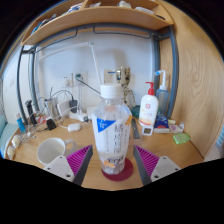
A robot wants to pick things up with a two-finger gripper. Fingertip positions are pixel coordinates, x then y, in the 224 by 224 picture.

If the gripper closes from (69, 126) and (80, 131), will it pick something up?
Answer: Yes

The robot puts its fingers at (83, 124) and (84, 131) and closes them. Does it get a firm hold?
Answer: No

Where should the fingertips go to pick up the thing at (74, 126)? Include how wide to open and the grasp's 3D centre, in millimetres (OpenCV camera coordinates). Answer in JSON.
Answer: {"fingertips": [[66, 130], [83, 126]], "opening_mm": 81, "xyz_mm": [-164, 76, 351]}

